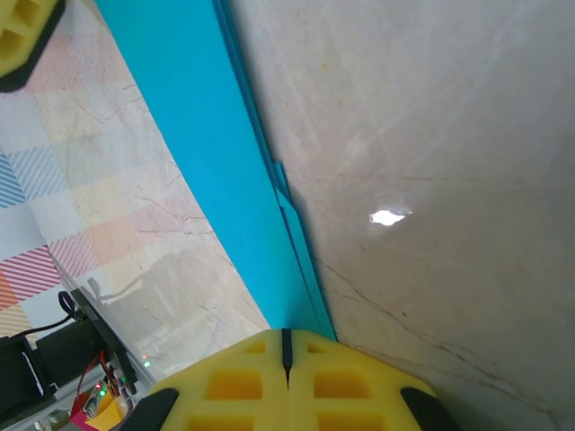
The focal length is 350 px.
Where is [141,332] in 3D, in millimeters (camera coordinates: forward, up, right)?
(260, -86, -105)

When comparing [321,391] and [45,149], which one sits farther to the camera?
[45,149]

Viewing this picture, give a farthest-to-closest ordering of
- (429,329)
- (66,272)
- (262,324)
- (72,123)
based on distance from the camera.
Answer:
(66,272), (72,123), (262,324), (429,329)

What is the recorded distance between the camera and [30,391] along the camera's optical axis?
0.369m

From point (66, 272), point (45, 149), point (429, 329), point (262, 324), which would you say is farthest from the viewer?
point (66, 272)

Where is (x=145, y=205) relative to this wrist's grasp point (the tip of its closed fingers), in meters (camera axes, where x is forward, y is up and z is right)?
(0.051, 0.040, -0.058)

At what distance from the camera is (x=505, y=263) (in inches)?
1.83

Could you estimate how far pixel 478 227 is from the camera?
0.048 meters

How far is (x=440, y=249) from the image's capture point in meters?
0.053

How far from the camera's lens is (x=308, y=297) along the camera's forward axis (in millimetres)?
80

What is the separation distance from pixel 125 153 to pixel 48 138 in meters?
0.149

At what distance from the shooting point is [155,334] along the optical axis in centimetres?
22.5

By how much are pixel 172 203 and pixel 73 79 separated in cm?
8.3

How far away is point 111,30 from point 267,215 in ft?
0.244

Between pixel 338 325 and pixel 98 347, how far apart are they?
0.436 metres

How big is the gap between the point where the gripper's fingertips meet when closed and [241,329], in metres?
0.032

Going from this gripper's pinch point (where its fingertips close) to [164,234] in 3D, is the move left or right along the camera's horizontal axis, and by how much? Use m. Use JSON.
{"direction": "left", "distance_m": 0.049}

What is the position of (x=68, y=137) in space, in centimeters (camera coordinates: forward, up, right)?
(20.0, 4.5, -12.3)

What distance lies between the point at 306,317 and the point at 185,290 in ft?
0.264

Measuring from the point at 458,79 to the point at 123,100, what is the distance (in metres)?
0.113

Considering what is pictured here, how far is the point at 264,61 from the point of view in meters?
0.065

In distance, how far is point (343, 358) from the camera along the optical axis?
7.4cm

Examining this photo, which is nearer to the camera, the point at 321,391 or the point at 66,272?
the point at 321,391

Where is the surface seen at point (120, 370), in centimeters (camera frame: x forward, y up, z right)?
(38.7, -17.0, -17.9)

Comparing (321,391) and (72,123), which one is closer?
(321,391)

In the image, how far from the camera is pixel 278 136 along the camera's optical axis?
0.230 feet

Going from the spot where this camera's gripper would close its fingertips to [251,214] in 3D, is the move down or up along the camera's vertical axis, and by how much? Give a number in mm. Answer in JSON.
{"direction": "up", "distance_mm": 36}
